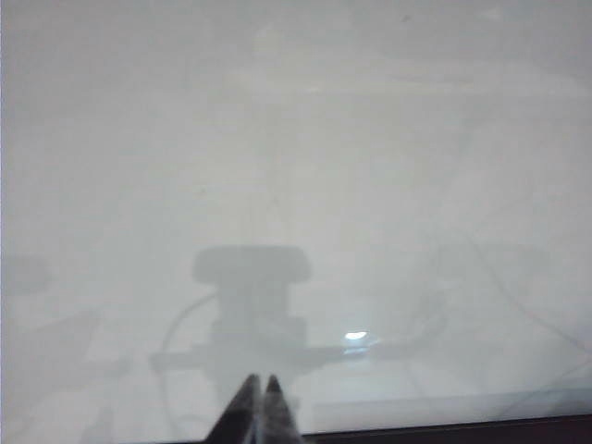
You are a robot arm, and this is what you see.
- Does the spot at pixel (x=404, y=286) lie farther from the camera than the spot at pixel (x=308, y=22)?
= Yes
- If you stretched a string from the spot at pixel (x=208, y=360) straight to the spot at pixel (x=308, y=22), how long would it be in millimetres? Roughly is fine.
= 274
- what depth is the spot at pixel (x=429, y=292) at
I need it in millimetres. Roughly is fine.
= 347
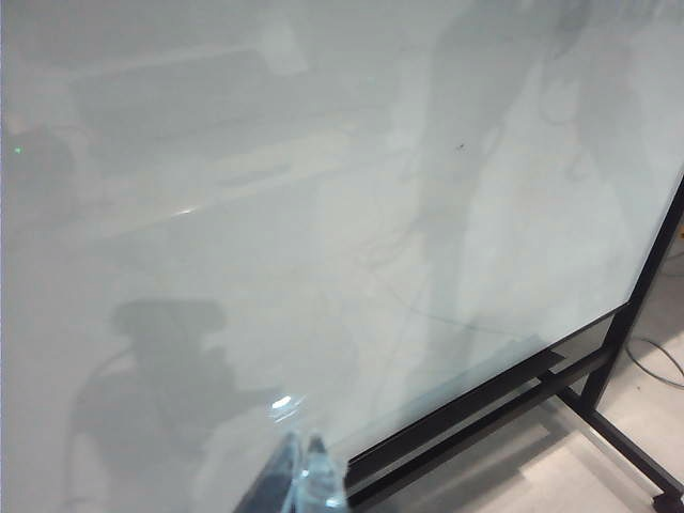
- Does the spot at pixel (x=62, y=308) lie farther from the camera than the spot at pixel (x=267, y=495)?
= Yes
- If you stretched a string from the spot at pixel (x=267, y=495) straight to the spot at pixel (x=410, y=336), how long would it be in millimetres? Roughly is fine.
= 575
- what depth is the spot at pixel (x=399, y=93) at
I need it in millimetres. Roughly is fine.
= 432
